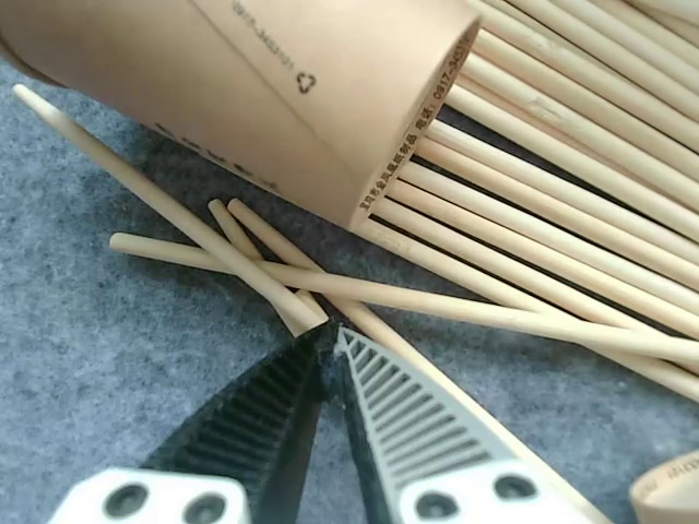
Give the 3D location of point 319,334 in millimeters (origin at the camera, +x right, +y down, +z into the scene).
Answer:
(-7, 18, 126)

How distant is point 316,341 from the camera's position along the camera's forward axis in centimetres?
12.0

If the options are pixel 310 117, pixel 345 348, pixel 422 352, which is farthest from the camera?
pixel 422 352

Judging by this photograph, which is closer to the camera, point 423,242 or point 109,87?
point 109,87

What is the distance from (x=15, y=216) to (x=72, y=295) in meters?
0.032

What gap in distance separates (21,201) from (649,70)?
18.4cm

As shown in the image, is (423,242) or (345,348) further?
(423,242)

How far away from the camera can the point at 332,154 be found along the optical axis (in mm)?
91

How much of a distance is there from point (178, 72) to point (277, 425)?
0.069 metres

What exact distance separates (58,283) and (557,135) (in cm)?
14.9

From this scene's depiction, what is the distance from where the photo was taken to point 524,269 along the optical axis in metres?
0.131

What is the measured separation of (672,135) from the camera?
129 millimetres

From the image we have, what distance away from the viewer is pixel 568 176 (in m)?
0.136

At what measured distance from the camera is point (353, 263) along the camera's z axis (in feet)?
0.462

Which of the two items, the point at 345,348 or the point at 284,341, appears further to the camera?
the point at 284,341

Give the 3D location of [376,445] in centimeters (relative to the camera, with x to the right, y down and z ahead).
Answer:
(0.5, 3.1, 8.5)

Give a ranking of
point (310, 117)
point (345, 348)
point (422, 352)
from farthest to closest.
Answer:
1. point (422, 352)
2. point (345, 348)
3. point (310, 117)

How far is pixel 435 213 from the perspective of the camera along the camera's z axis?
13.5 cm

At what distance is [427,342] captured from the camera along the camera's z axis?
13.6cm

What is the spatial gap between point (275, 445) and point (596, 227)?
0.098m

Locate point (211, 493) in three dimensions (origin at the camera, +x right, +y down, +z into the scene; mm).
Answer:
(-20, 33, 71)

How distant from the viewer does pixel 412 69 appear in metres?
0.084

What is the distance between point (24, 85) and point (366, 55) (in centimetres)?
12.9
